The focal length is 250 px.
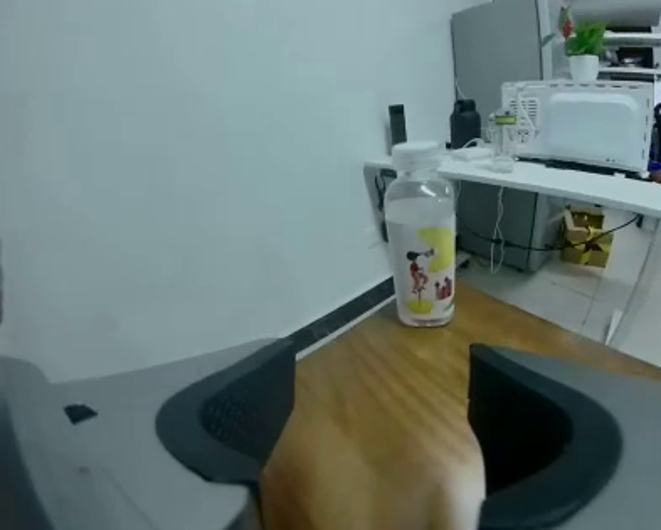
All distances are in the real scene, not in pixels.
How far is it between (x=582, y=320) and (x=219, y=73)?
5.922ft

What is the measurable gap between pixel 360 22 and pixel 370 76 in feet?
0.766

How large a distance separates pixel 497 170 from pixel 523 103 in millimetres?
244

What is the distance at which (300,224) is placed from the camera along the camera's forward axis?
1.010 m

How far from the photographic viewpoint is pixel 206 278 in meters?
0.923

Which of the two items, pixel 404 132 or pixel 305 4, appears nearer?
pixel 305 4

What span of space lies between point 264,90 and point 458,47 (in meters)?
1.061

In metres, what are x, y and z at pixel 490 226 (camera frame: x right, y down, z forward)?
(0.881, -0.195, 1.214)

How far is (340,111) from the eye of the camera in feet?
2.907

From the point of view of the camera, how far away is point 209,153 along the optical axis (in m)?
0.765

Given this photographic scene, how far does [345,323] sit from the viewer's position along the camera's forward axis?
4.286ft

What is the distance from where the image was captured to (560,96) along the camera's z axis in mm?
411

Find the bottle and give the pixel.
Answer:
[424, 239]

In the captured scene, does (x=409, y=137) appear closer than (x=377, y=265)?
Yes

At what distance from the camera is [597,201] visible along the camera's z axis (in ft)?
1.150

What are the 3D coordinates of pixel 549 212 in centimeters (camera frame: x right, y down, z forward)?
(115.0, -24.2, 101.1)

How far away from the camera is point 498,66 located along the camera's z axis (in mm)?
802

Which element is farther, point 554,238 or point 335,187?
point 554,238
